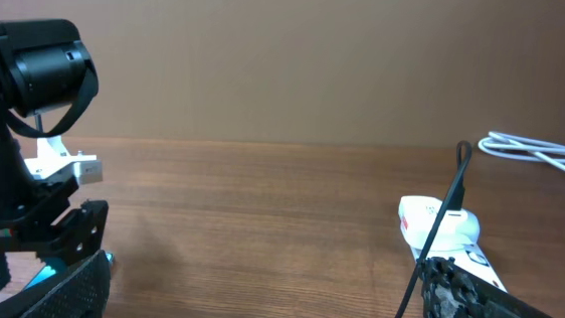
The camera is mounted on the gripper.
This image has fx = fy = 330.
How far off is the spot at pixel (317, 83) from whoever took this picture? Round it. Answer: 59 centimetres.
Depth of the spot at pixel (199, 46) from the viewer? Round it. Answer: 58 centimetres.
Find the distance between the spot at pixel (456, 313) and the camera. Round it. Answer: 8 centimetres.
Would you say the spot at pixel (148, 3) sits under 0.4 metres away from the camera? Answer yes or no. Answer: No.
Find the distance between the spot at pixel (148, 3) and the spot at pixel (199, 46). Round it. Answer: 11 centimetres.
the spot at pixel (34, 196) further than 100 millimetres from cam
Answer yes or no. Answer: Yes.
